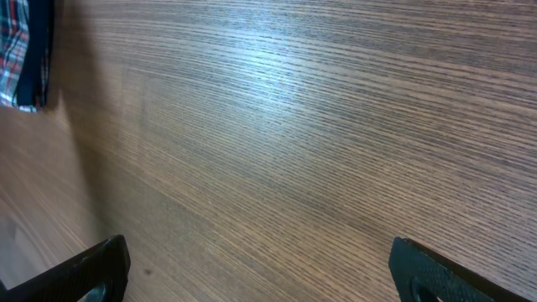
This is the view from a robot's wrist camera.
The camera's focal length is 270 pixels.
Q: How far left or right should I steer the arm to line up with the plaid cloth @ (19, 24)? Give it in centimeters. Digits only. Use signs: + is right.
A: -30.9
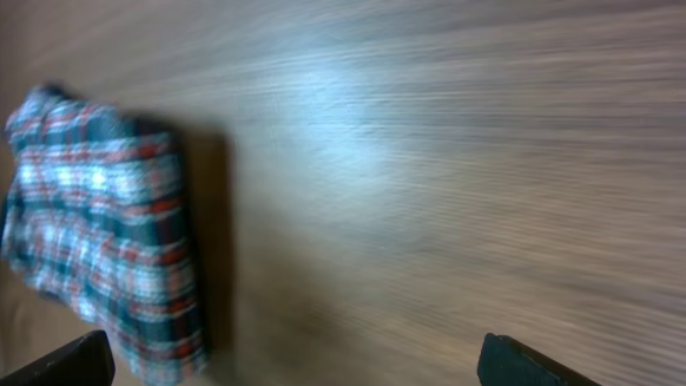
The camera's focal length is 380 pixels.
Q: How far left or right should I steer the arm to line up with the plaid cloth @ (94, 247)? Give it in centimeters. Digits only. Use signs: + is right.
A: -19.2
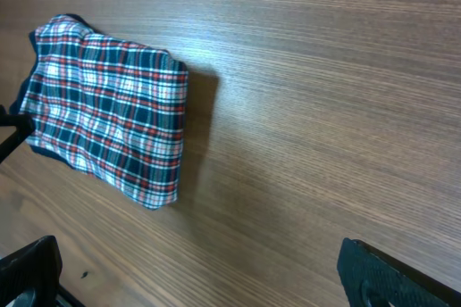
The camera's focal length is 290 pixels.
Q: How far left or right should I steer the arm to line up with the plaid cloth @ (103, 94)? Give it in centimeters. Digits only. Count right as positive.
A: -16.0
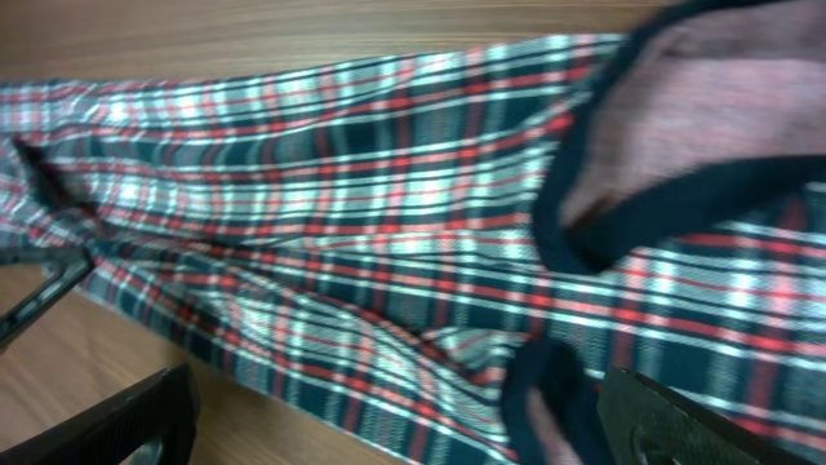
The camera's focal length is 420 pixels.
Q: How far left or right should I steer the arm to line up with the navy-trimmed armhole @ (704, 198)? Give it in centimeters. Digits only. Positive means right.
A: +11.2
